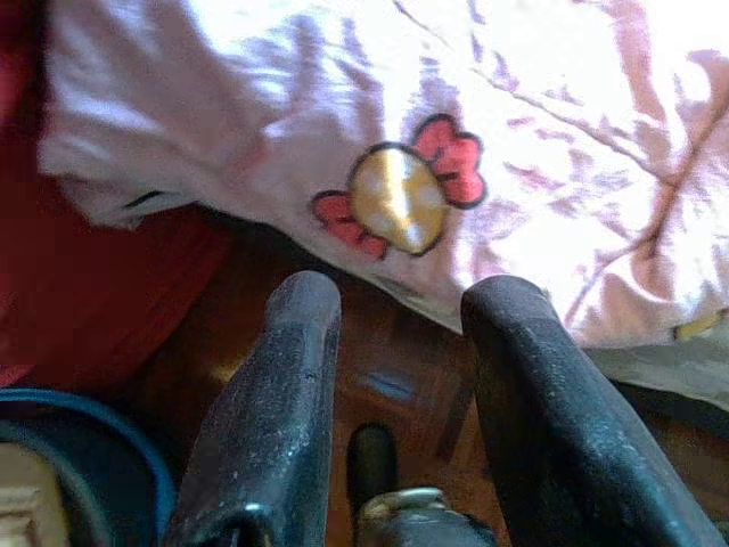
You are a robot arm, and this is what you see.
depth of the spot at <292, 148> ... 276 mm
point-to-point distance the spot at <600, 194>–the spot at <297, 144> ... 181 mm
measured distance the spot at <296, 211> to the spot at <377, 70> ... 104 mm
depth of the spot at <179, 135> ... 293 mm
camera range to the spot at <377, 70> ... 257 mm
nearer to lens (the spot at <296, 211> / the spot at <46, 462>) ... the spot at <296, 211>
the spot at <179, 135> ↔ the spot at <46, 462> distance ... 292 mm
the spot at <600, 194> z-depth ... 267 mm
